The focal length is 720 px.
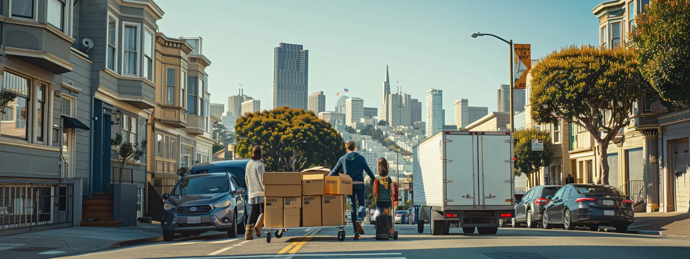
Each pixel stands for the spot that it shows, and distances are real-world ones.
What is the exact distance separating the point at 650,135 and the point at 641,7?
18.0ft

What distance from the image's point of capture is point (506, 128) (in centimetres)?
6359

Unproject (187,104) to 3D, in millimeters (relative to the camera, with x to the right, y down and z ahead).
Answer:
(-8308, -1329, 37812)

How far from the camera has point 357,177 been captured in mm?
14477

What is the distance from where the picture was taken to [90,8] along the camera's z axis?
79.1ft

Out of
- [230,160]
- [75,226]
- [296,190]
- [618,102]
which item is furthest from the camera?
[618,102]

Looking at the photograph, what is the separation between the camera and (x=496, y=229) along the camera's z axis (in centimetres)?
1762

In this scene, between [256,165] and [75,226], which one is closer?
[256,165]

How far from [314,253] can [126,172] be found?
58.4 ft

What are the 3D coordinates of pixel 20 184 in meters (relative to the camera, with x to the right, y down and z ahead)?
(-8.32, 1.40, 18.42)

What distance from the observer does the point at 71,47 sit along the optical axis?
21391 mm

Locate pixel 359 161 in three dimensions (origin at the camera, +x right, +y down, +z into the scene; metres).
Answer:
(0.30, 0.65, 14.54)

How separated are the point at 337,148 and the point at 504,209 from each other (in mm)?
48360

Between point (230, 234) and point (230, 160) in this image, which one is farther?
point (230, 160)

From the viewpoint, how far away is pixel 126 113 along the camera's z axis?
27500 millimetres

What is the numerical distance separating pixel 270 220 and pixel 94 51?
1299 cm

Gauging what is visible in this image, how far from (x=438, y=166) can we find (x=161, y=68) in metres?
20.3

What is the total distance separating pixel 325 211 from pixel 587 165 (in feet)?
99.8

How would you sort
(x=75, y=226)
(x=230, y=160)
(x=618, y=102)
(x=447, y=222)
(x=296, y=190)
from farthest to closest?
(x=618, y=102), (x=230, y=160), (x=75, y=226), (x=447, y=222), (x=296, y=190)

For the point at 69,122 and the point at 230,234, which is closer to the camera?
the point at 230,234

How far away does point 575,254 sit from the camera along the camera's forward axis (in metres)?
10.6

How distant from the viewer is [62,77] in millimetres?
21562

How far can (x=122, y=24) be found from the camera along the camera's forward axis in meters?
26.0
